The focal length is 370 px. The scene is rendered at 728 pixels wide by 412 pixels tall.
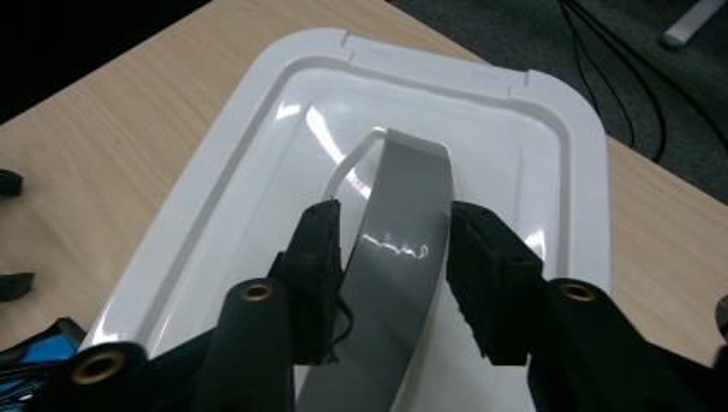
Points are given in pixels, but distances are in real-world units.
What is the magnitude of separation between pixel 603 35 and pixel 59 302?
5.345ft

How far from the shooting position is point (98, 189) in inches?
11.83

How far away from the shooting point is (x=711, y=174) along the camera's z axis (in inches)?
42.13

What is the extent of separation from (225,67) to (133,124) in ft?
0.324

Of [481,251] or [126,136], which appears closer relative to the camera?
[481,251]

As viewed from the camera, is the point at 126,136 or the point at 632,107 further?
the point at 632,107

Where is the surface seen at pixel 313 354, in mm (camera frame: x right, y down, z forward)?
(-10, 31, 77)

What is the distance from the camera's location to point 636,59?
1.255 meters

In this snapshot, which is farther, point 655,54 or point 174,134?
point 655,54

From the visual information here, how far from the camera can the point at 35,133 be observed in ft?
1.067

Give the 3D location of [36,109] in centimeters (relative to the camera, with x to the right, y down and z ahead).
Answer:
(-29.6, -8.8, 33.6)

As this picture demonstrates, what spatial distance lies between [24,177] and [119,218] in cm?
9.6

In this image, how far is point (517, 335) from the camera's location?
0.252 ft

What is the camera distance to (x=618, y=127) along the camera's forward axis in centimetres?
113.1

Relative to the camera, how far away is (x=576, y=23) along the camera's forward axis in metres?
1.327

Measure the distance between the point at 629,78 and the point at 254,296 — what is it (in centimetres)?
151.9

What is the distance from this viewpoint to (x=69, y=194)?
0.979 ft

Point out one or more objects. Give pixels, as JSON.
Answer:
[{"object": "grey handle", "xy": [404, 232]}, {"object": "lid", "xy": [258, 146]}]
